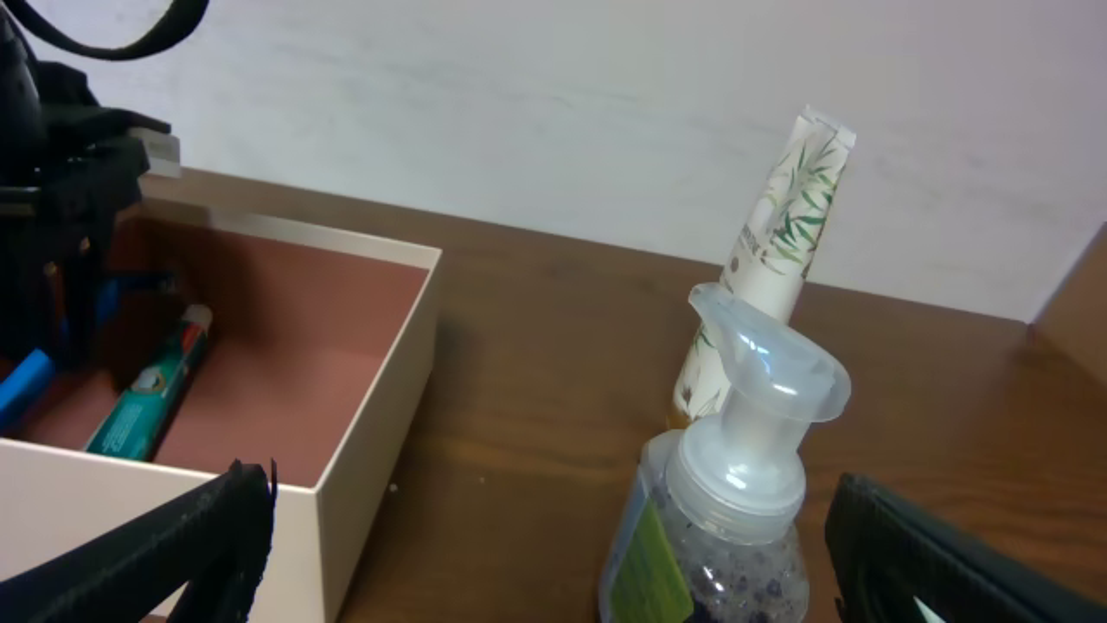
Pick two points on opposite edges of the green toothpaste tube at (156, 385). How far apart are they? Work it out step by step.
Actual size ≈ 2.4 cm
Edges: (140, 374), (177, 400)
Size in the image = √((177 − 140)² + (400 − 374)²) = 45 px
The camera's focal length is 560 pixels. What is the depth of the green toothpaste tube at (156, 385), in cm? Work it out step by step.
Depth = focal length × actual size / size in the image = 560 × 2.4 / 45 = 29.9 cm
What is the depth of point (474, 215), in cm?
61.3
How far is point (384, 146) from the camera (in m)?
0.580
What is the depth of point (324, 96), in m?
0.558
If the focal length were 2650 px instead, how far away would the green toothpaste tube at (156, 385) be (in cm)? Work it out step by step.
Depth = focal length × actual size / size in the image = 2650 × 2.4 / 45 = 141.3 cm
